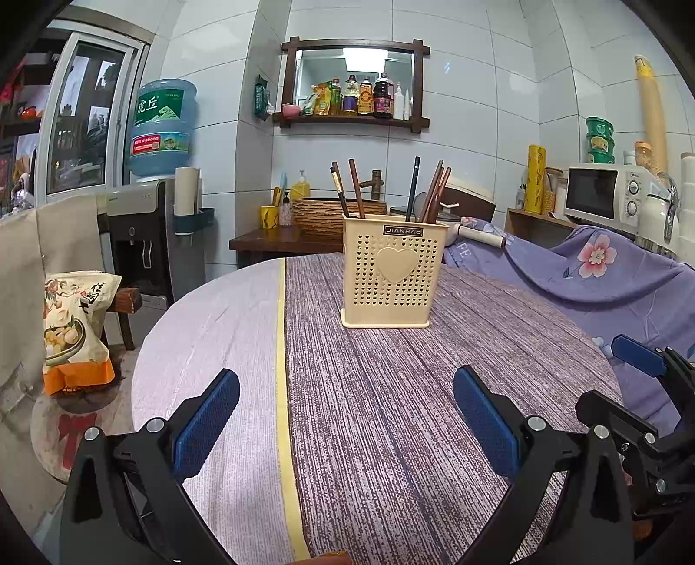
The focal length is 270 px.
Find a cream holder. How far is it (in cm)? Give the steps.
Location: (393, 278)
Opposite edges: (344, 270), (438, 273)
Size in the image = sqrt((438 - 344)^2 + (273 - 270)^2) = 94 px
Physical size ≈ 13.2 cm
Distance from the camera = focal length * physical size / size in the image = 270 * 13.2 / 94 = 37.9 cm
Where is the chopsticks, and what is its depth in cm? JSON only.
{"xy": [434, 191], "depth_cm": 38.4}
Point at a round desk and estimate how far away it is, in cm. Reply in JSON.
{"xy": [391, 435], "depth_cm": 20.5}
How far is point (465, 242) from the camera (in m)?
0.888
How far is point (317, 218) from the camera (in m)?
0.928
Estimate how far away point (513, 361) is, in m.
0.303
